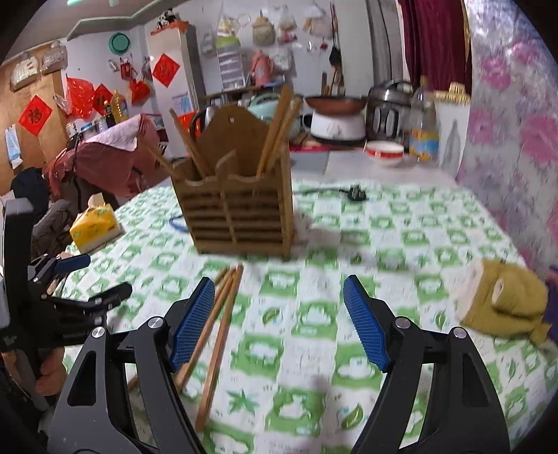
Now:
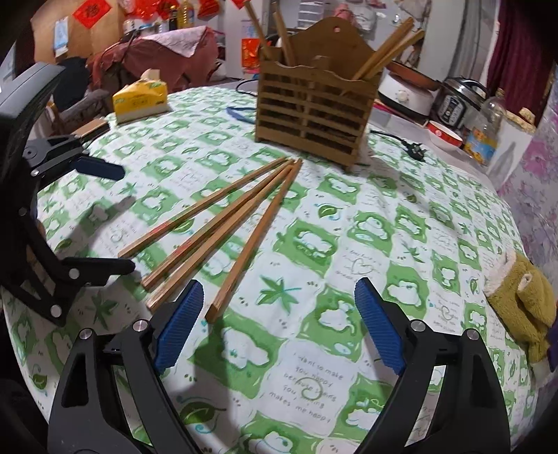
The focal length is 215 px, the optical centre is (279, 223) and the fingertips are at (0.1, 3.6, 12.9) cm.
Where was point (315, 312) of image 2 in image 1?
[274, 410]
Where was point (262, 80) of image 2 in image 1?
[181, 201]
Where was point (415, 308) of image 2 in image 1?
[369, 380]
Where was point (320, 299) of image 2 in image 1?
[276, 399]
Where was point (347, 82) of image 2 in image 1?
[251, 183]
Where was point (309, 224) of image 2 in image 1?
[256, 334]
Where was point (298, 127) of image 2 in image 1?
[228, 234]
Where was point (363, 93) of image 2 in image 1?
[271, 186]
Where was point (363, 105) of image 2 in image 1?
[275, 198]
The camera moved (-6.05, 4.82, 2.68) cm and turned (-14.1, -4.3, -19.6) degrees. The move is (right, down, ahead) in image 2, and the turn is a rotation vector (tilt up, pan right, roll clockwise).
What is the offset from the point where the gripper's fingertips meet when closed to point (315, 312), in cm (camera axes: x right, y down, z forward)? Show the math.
In image 1: (274, 410)
Lens distortion: too large to triangulate
Estimated depth ≈ 12.9 cm
Right of the camera ≈ 2.3 cm
Down from the camera ≈ 5.7 cm
Offset = (right, down, depth) - fingertips = (2.3, 5.7, 12.9) - (0.1, 3.6, 12.9) = (2.2, 2.1, 0.0) cm
Is that point where the fingertips would close? no
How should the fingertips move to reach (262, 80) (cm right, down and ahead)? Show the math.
In image 1: (181, 201)
Lens distortion: too large to triangulate
Estimated depth ≈ 22.6 cm
Right of the camera ≈ -2.1 cm
Down from the camera ≈ -17.9 cm
Offset = (right, down, depth) - fingertips = (-2.1, -17.9, 22.6) - (0.1, 3.6, 12.9) = (-2.2, -21.5, 9.7) cm
Is that point where the fingertips would close? no
